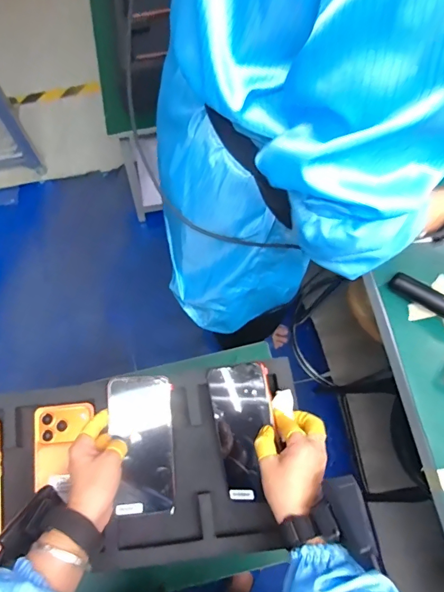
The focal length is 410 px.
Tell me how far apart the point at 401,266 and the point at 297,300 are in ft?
2.061

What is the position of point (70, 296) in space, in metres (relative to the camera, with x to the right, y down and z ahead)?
(-0.509, 0.005, 1.340)

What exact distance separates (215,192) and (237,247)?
0.094 meters

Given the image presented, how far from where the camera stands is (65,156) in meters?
1.473

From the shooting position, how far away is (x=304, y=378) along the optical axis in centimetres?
130.3

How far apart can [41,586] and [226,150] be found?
18.30 inches

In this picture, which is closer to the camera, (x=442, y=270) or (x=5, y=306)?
(x=442, y=270)

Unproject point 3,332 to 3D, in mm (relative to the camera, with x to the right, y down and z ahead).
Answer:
(-728, 123, 1301)

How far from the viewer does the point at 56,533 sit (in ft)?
1.150

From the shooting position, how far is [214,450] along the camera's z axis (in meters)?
0.490

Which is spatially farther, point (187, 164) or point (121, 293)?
point (121, 293)

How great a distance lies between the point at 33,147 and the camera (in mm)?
1424

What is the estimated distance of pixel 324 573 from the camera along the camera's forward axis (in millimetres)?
338

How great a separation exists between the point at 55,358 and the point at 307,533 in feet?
3.672

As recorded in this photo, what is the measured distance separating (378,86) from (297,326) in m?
1.077

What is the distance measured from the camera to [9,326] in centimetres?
130.9

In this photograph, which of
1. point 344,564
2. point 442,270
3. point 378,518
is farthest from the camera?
point 378,518

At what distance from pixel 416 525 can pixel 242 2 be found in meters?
1.341

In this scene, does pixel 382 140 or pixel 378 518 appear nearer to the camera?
pixel 382 140

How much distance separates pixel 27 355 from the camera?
1.287 meters

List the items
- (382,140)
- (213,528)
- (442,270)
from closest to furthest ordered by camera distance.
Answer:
1. (382,140)
2. (213,528)
3. (442,270)

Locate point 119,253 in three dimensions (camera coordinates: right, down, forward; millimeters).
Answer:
(-345, -136, 1361)

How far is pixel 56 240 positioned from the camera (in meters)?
1.410
